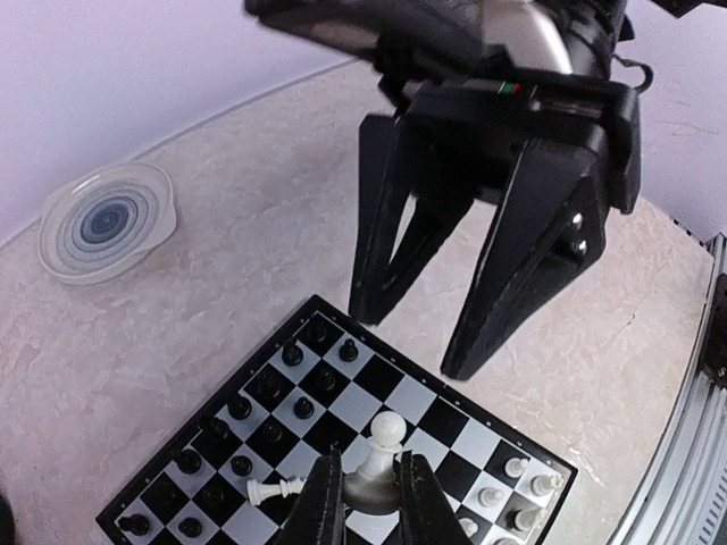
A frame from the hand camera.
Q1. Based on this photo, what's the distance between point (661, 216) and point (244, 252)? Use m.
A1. ~0.601 meters

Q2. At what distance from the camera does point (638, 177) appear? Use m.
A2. ~0.116 meters

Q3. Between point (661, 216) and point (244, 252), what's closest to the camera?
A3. Point (244, 252)

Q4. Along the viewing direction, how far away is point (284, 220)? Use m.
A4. ~0.436 meters

